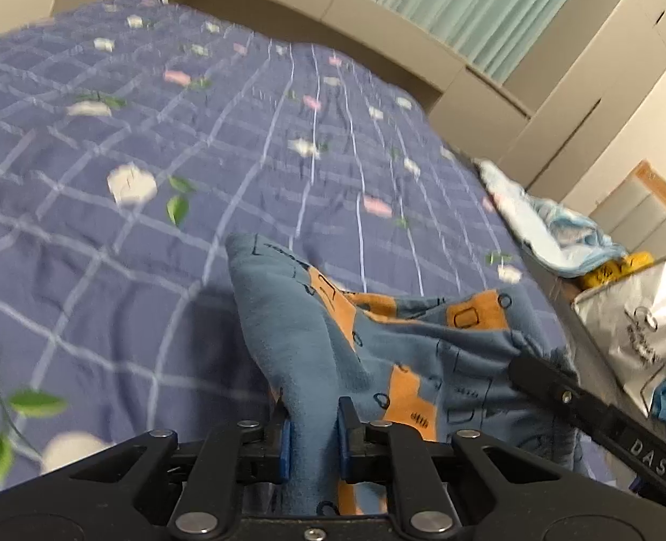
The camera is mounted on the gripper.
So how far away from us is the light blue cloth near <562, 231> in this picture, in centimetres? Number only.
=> 114.6
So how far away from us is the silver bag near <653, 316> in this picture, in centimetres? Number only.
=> 65.1
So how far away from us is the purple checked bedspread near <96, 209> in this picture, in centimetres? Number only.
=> 25.3
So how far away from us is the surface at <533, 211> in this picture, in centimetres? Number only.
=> 116.7
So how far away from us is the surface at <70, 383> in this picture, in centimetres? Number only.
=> 16.6
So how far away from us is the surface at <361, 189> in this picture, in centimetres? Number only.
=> 49.6
